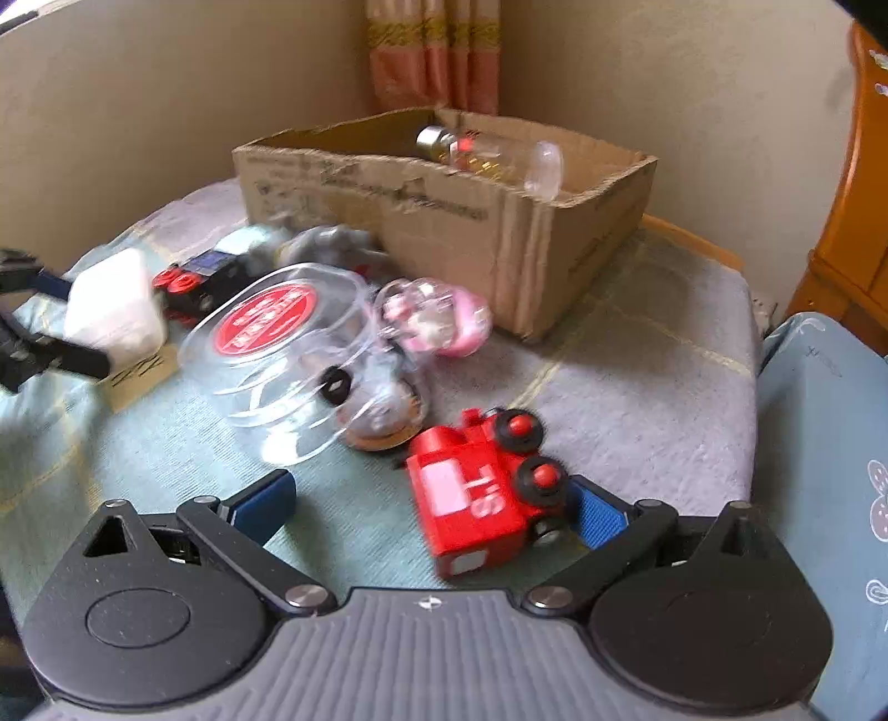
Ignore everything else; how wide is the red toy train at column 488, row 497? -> approx. 4.7 cm
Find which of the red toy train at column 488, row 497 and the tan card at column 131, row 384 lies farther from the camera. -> the tan card
